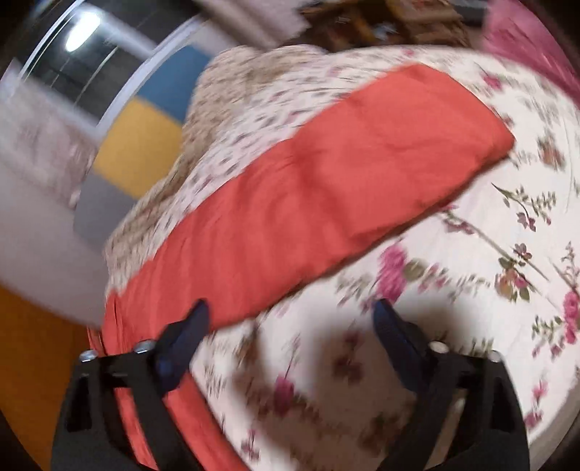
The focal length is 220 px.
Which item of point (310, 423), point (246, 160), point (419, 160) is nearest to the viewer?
point (310, 423)

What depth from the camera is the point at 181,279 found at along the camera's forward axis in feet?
0.829

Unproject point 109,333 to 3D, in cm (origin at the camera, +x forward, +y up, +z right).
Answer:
(38.1, -22.1, -44.3)

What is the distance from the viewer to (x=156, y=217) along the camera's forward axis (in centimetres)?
89.5

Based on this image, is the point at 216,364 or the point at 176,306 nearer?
the point at 216,364

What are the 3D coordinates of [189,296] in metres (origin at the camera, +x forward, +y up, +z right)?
(0.228, -0.060, -0.112)

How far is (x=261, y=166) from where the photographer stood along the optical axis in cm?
23.7

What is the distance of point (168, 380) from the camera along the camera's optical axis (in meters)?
0.065

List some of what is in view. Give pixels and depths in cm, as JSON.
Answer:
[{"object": "bedsheet", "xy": [471, 253], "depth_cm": 9.9}, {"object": "sleeve", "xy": [326, 174], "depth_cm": 17.1}]

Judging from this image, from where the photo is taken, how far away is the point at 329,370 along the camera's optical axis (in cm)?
12.1

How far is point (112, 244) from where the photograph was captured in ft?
2.824

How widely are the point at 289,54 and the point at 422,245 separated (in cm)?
79.0

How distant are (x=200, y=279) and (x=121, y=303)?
350 mm

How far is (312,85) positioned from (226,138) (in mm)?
218

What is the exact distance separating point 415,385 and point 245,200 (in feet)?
0.722

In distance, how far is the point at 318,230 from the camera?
0.159 metres

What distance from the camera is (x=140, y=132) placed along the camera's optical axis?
2.501 feet

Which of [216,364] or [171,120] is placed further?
[171,120]
